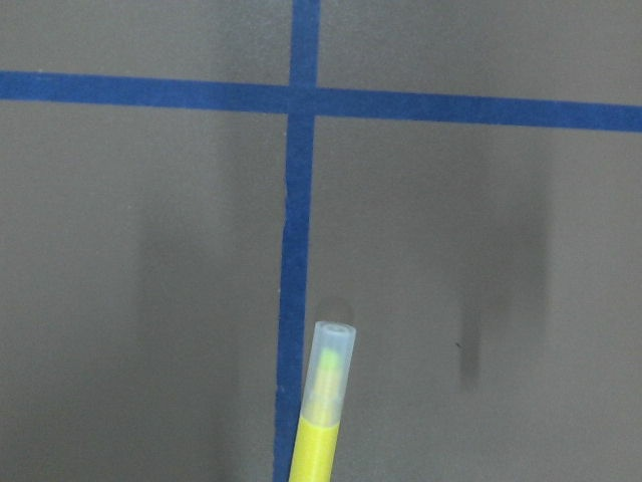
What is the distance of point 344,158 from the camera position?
0.175 meters

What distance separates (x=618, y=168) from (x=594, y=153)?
1.2 centimetres

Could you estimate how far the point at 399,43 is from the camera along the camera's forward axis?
17.2cm

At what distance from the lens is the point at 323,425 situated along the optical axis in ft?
0.560

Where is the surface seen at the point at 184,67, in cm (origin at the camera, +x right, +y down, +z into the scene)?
(-5.0, -6.3, 16.9)

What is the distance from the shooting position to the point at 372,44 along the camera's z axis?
0.563ft

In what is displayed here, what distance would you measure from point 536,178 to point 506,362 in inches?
2.91

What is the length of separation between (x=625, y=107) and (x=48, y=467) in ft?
0.869

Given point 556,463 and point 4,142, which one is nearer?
point 4,142

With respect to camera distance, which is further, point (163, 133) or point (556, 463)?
point (556, 463)

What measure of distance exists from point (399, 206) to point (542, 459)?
12.1 centimetres

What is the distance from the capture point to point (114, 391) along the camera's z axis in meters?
0.179

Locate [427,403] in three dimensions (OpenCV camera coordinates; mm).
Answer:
(43, 66, 186)

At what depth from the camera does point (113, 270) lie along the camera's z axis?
0.174 metres

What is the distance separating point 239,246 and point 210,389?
57 mm

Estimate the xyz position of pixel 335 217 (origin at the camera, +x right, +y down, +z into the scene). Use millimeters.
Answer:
(5, -8, 177)

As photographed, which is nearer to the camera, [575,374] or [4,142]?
[4,142]

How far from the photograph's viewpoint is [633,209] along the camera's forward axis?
0.183 meters

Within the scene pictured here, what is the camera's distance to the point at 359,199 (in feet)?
0.580

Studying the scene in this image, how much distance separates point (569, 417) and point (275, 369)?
0.402 feet

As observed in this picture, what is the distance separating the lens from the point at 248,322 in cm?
17.9
